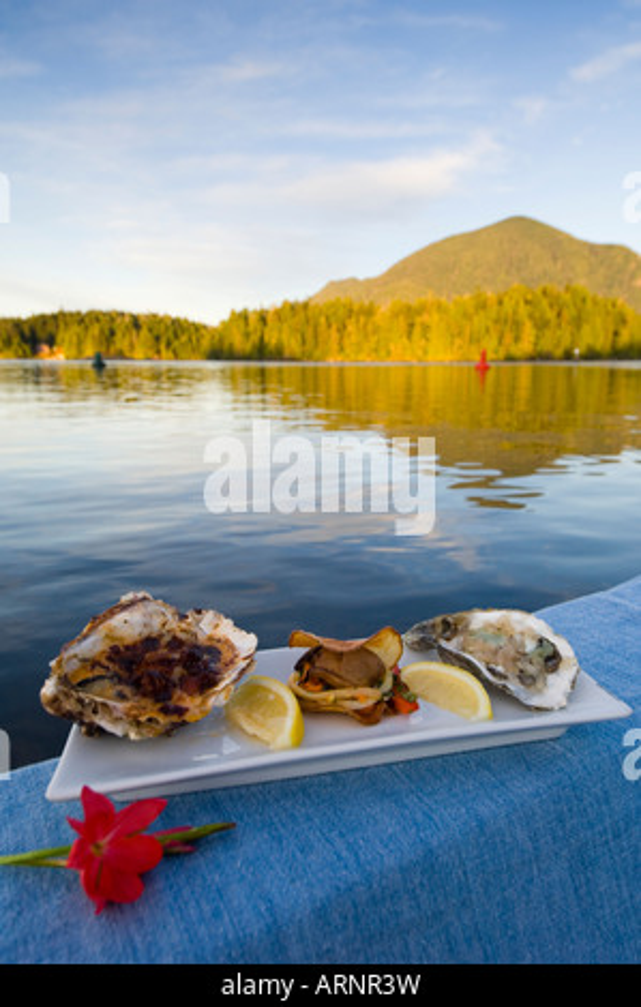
**Planning a pinch grasp: is the cooked oyster near (146,669) narrower than the 4 cm finger gap? Yes or no?**
no

**Counting whichever dimension is longest, which is bigger, the white rectangular plate or the cooked oyster near (146,669)?**
the white rectangular plate

**width check, the lemon wedge near (449,688) vs 3.5 cm: is it wider
Yes or no?**
no

**What distance separates the lemon wedge near (449,688) from the camera in centimetres?**
about 51.0 cm

**How far apart are the white rectangular plate near (318,750) and the lemon wedge near (449,688) in real space, point to point in centimetres?**
about 9.8 cm

